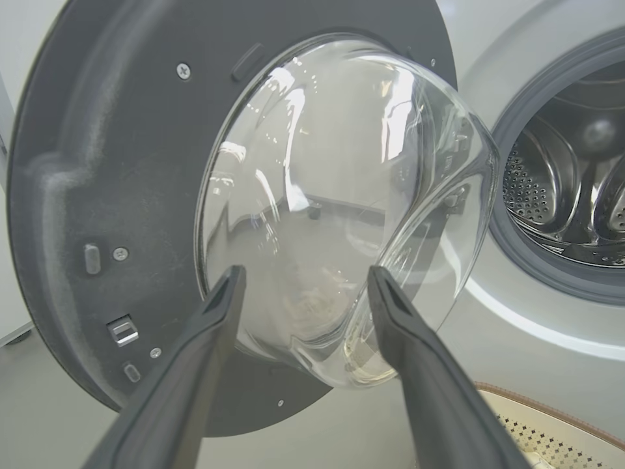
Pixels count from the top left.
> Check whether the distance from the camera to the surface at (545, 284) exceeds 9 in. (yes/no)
Yes
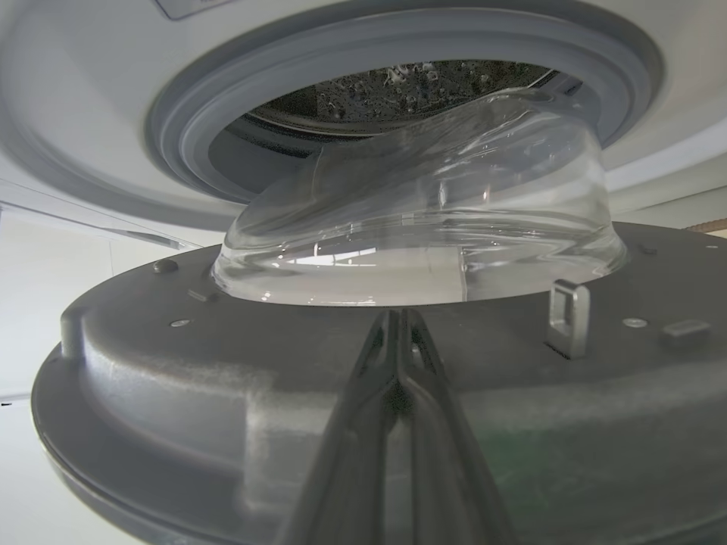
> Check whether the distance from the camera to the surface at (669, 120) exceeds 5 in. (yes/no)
Yes
